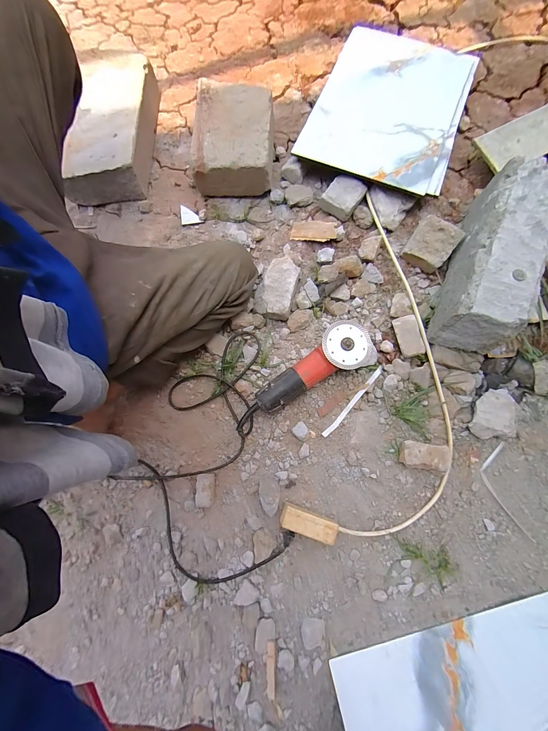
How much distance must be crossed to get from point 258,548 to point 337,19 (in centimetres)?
149.4

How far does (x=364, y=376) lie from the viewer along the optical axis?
25.79 inches

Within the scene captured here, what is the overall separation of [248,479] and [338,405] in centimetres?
26.3

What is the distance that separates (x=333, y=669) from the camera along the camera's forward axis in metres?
0.539

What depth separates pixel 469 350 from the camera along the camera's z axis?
2.092 ft

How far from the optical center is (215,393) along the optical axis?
634mm

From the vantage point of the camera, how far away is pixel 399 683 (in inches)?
19.81

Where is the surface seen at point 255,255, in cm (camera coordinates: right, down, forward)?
(-5.1, -30.0, 76.3)

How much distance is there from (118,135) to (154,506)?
0.903 metres

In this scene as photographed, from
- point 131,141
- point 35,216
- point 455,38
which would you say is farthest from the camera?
point 455,38

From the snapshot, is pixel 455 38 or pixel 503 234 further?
pixel 455 38

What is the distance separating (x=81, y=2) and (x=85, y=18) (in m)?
0.106

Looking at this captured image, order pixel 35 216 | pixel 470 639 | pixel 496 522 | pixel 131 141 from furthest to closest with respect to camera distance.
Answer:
1. pixel 131 141
2. pixel 496 522
3. pixel 470 639
4. pixel 35 216

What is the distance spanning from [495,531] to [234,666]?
595mm

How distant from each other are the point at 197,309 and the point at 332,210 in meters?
0.476

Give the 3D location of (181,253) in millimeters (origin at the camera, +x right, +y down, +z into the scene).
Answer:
(-178, -217, 543)

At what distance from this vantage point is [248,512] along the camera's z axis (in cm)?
60.7

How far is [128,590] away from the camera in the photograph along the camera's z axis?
568 millimetres

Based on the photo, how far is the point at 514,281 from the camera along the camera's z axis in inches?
21.21

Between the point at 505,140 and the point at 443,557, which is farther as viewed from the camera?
the point at 505,140

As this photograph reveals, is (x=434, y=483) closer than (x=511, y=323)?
No

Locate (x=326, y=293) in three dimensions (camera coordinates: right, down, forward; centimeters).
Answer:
(13.3, -18.2, 70.7)

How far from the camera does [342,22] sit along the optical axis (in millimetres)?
869
